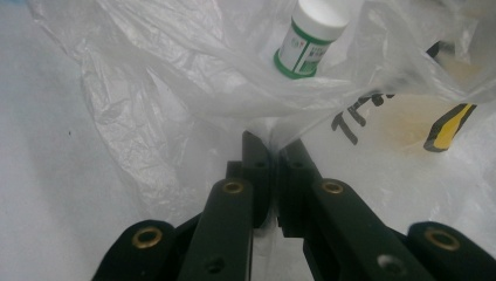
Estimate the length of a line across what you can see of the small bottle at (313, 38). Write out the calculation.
Real span ≈ 3.1 cm
Edges: (290, 27), (328, 45)
Apparent span = √((328 - 290)² + (45 - 27)²) = 42 px
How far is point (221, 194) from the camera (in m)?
0.069
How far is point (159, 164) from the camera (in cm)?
14.0
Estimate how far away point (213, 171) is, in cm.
14.1
